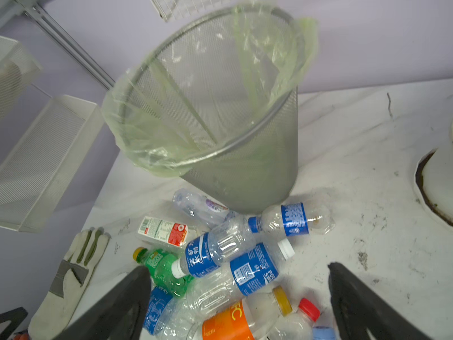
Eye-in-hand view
To tow the bottle @ column 157, row 260 further from the centre of the photo, which side of it should the rope be tied to, left or right?
left

To put the bottle @ column 157, row 260 dead centre, is aiming the camera a bit more to the right the correct fix?
no

